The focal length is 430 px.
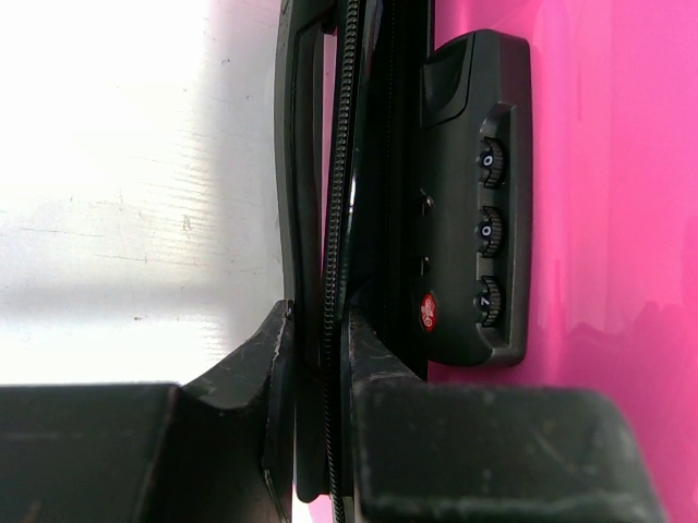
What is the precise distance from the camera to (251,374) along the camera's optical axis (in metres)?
0.085

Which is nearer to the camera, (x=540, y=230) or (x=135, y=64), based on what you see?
(x=540, y=230)

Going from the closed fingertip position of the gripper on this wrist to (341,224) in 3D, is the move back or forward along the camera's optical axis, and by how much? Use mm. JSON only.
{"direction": "back", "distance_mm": 22}

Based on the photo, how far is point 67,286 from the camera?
0.632 ft

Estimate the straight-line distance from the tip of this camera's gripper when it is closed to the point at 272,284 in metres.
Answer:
0.090

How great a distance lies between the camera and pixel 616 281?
0.093m

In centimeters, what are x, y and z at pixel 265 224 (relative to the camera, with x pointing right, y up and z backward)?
(-4.0, 2.2, -22.8)

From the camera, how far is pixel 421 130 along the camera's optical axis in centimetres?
12.6

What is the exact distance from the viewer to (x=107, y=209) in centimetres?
19.6

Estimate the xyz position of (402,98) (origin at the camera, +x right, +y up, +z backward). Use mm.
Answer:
(19, 52, -132)

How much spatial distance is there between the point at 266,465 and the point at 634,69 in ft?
0.348

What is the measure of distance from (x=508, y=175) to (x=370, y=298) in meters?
0.054

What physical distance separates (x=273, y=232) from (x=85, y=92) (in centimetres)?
10.6

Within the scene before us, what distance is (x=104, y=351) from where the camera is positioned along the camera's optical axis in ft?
0.662

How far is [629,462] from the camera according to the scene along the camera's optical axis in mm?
31

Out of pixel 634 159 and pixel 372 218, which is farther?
pixel 372 218

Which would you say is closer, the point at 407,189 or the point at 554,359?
the point at 554,359

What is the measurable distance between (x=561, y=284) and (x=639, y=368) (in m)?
0.024

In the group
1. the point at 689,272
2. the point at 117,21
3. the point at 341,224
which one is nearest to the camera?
the point at 689,272

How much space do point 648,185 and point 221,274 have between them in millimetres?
184

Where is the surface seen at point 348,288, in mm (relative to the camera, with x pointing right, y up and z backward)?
(2, -7, -131)

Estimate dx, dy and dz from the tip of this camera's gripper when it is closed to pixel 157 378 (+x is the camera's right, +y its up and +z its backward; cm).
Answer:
(-8.6, -4.0, -6.4)

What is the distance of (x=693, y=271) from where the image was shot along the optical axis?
0.082 meters

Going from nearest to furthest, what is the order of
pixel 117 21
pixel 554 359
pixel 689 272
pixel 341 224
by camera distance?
pixel 689 272 → pixel 554 359 → pixel 341 224 → pixel 117 21

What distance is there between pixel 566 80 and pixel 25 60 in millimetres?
205

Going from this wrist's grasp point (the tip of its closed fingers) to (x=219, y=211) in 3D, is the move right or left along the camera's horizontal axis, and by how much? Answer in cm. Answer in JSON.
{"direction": "left", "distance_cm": 5.6}

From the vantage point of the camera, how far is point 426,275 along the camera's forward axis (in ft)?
0.411
